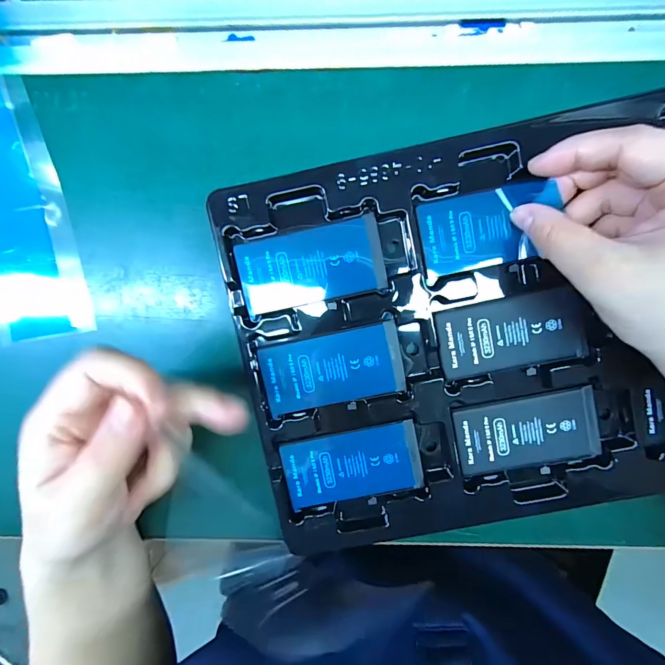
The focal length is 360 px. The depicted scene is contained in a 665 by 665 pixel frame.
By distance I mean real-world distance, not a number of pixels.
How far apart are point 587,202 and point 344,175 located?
0.130 meters

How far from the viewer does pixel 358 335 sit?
222 millimetres

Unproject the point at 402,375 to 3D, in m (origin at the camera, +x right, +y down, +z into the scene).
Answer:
(0.043, 0.026, 0.223)

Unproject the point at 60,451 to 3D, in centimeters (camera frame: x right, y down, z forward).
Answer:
(-11.9, 5.2, 16.1)

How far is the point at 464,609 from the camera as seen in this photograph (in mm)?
198

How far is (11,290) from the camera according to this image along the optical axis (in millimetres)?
236

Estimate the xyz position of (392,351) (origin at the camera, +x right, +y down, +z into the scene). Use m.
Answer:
(0.036, 0.012, 0.221)

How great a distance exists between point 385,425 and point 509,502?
87mm

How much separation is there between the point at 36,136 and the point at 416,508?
0.321 metres

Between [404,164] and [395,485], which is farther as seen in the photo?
[395,485]

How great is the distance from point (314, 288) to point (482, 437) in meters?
0.137

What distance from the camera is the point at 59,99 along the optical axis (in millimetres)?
221

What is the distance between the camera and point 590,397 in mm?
217

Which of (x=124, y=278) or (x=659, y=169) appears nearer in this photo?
(x=659, y=169)

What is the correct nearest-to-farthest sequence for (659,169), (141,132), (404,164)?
(659,169), (404,164), (141,132)

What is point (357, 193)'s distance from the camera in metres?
0.206

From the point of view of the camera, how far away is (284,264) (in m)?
0.217

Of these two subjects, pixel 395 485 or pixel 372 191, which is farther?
pixel 395 485

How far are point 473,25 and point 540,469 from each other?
0.888 feet

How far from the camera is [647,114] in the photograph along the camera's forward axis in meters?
0.197

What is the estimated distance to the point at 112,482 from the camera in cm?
16.4

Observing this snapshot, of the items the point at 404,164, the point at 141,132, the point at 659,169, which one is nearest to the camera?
the point at 659,169

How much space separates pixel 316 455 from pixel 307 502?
0.031m
